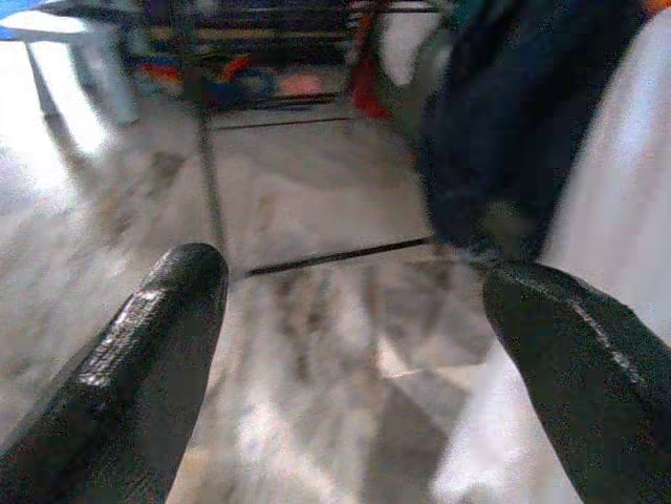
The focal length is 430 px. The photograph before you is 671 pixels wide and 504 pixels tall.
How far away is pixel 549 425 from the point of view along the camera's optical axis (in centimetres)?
7.8

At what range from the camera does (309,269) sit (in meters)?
0.987

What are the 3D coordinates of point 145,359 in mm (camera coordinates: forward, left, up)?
(61, 28, -16)

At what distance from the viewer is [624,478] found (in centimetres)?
6.1

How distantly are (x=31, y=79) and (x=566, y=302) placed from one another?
1.577 m

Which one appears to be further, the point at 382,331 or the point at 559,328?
the point at 382,331

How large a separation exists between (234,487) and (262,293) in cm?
38.1

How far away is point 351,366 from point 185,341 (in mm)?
786

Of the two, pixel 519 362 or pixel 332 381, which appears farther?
pixel 332 381

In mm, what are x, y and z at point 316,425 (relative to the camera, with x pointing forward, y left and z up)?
(748, 35, -308)

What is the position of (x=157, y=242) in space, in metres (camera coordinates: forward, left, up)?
(0.997, 0.418, 0.021)

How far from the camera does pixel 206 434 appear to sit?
719 mm

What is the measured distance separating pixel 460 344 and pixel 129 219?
82.7 centimetres

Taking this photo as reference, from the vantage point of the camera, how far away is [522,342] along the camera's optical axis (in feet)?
0.284

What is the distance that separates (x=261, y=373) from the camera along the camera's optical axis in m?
0.804

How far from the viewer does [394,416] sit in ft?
2.536

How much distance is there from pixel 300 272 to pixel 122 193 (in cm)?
53.1

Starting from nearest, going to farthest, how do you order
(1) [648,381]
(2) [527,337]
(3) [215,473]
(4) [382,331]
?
(1) [648,381] → (2) [527,337] → (3) [215,473] → (4) [382,331]

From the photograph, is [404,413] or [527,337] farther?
[404,413]

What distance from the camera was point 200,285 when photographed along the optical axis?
8.1cm

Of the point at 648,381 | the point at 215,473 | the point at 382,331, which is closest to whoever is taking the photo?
the point at 648,381

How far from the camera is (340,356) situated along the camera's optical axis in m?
0.842

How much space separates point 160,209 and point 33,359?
43.6cm
